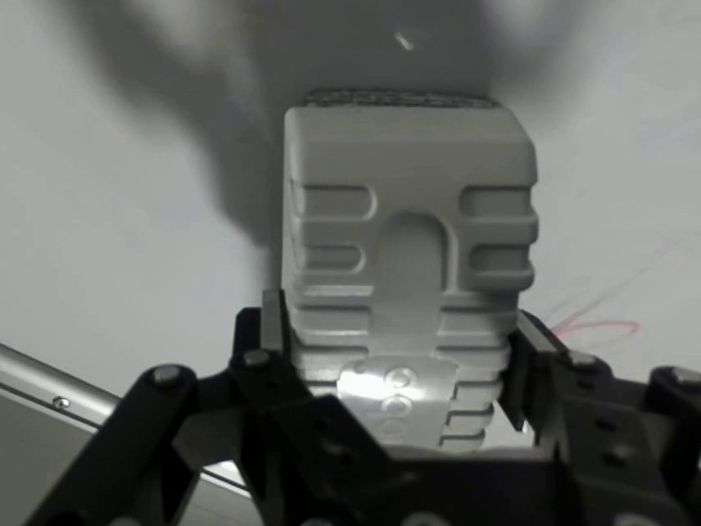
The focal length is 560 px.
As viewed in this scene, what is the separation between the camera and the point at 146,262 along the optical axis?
212 millimetres

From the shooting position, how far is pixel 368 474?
85mm

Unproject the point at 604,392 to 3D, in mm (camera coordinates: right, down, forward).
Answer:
(53, 27, 128)

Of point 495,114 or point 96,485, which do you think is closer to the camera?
point 96,485

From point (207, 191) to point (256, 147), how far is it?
25mm

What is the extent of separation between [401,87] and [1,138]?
0.130 m

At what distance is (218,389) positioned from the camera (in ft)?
0.394

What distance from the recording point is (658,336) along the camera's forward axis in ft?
0.842

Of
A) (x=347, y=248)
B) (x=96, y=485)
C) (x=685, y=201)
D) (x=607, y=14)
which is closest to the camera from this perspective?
(x=96, y=485)

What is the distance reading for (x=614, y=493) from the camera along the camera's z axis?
85 millimetres

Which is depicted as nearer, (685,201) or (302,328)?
(302,328)

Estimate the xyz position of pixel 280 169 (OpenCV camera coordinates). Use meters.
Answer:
(-0.024, -0.031, 0.186)

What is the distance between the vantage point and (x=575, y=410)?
0.107m

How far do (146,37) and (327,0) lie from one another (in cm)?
5.1

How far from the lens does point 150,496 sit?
9.3 centimetres

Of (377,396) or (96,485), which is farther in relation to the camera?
(377,396)

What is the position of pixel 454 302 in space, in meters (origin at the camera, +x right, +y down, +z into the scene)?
(0.025, 0.010, 0.145)

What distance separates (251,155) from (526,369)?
0.340ft

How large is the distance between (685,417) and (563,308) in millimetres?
122

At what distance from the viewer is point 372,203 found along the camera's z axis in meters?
0.133

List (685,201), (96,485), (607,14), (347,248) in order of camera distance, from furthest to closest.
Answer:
(685,201), (607,14), (347,248), (96,485)

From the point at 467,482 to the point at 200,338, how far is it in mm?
174

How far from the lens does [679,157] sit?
0.640 ft
